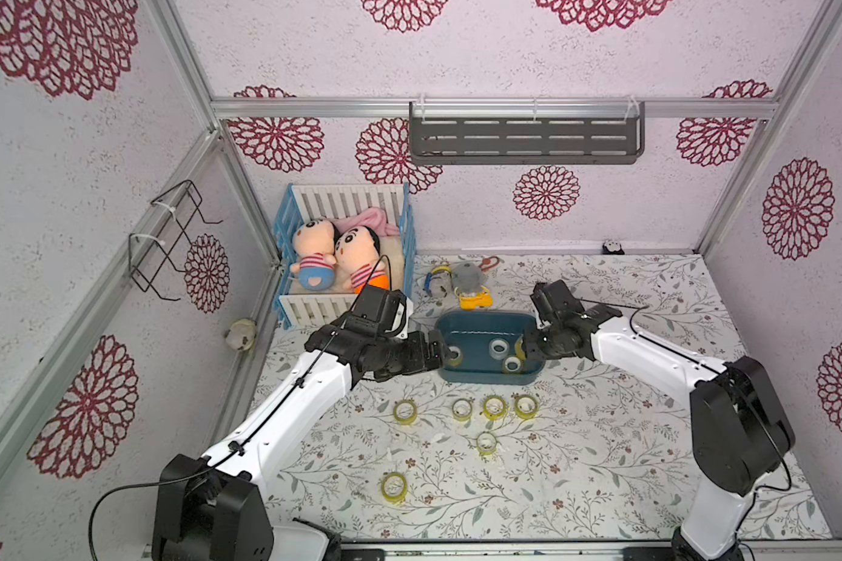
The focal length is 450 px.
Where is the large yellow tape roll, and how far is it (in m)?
(405, 412), 0.945 m
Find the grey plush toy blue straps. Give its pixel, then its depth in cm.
(438, 281), 111.2 cm
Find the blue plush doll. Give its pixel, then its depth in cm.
(315, 241), 107.4 cm
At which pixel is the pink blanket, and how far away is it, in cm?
(376, 218), 112.6 cm
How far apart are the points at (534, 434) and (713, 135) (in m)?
0.785
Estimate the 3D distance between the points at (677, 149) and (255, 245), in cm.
109.9
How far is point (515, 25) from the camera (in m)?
0.848
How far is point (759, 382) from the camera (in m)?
0.501
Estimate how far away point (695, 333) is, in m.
1.075
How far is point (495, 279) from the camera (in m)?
1.196
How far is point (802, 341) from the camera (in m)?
0.929
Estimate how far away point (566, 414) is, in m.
0.947
